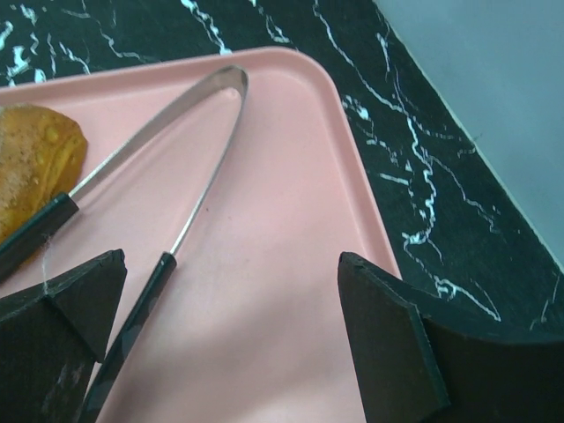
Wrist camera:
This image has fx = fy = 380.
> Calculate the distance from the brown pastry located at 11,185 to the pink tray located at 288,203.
13.6 cm.
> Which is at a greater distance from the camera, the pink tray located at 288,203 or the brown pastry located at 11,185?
The pink tray.
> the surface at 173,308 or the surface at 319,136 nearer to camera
The surface at 173,308.
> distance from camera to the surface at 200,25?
23.4 cm.
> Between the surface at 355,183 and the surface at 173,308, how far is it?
11.8 cm.
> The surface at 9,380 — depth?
7.1 cm.
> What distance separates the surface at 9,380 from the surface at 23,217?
12.2 cm.
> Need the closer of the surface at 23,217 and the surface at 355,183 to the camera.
The surface at 23,217.
